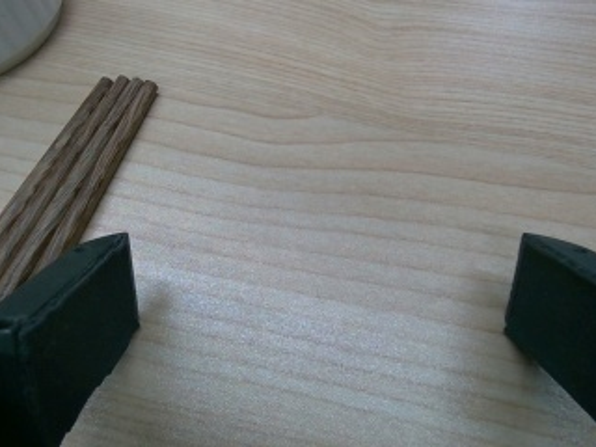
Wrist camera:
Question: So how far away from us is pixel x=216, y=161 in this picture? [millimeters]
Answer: 119 mm.

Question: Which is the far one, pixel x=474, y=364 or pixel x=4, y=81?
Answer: Pixel x=4, y=81.

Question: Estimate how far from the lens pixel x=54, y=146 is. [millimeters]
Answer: 115 mm.

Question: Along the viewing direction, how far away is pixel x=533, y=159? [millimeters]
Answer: 123 mm.

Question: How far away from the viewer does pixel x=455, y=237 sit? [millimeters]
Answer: 110 mm.

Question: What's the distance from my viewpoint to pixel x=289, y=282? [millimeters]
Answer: 103 mm.

